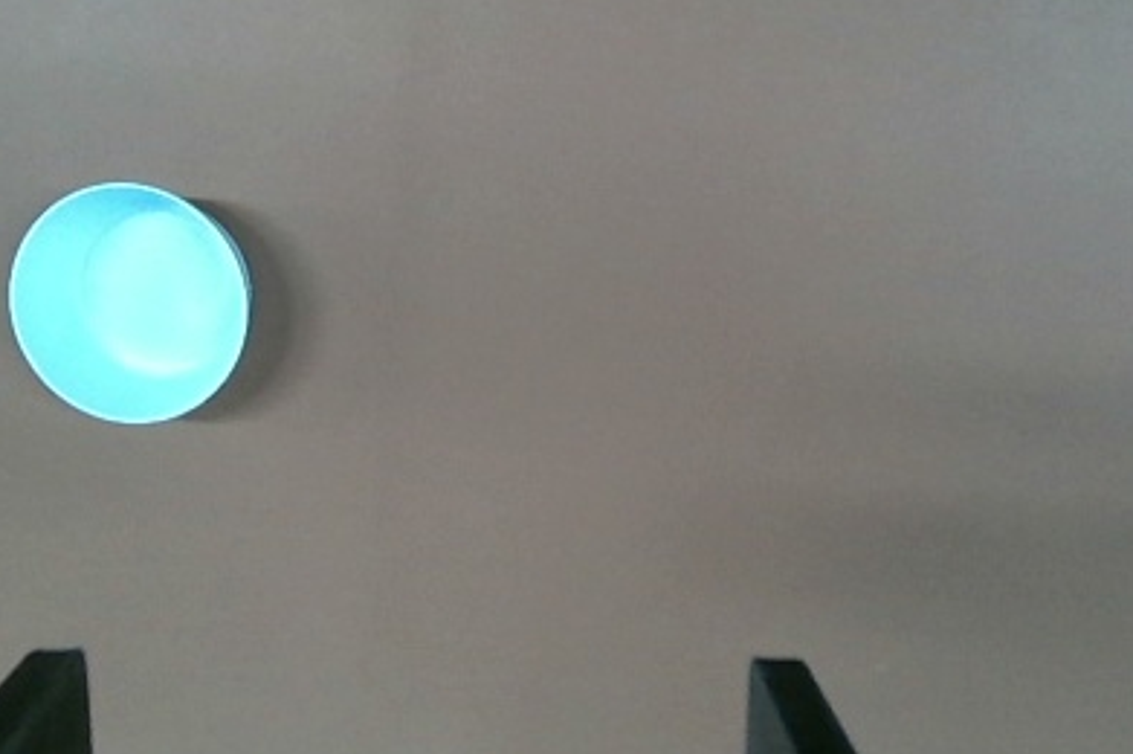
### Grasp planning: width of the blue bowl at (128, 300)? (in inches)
4.7 inches

